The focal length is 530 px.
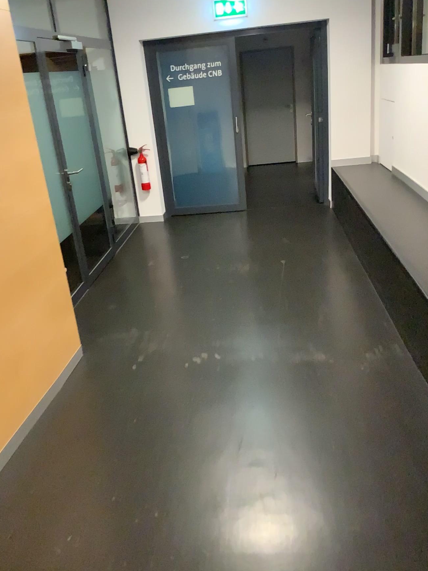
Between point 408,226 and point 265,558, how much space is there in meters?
2.61

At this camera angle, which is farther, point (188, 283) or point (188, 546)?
point (188, 283)

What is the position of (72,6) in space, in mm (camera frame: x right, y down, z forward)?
(-1238, -2435, 4498)

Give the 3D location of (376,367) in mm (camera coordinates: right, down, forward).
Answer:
(913, 461, 2975)

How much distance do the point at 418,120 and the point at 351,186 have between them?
2.59 ft

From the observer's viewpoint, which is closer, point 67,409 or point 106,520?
point 106,520

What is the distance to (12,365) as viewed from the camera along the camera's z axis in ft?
8.21

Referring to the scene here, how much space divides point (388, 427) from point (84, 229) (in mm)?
3117

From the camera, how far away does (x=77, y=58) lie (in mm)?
4478

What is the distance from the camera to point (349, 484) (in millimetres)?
2092

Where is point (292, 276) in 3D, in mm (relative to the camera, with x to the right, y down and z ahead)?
(647, -78, 4341)

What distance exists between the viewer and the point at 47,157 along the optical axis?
3957mm

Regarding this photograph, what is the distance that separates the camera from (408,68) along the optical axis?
437cm

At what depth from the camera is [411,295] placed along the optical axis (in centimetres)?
309

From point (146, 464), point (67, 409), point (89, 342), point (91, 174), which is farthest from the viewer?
point (91, 174)

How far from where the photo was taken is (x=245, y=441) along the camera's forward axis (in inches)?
95.4

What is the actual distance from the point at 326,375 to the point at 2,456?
1700 millimetres

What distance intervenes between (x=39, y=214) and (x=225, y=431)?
1542 mm

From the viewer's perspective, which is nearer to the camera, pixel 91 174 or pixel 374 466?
pixel 374 466

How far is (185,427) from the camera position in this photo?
8.46ft

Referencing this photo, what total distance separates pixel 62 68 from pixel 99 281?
1.81 meters

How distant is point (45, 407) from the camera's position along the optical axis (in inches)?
111

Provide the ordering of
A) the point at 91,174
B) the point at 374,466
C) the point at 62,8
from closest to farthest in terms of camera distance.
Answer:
the point at 374,466
the point at 62,8
the point at 91,174
